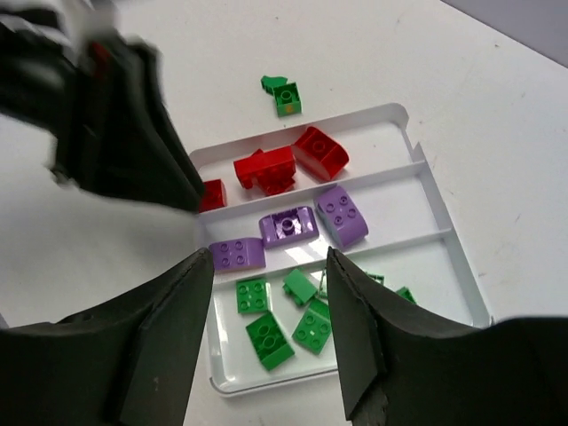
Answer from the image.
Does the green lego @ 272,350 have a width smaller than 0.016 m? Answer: no
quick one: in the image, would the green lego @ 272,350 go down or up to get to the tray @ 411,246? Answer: up
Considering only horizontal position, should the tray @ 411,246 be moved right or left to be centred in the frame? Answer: left
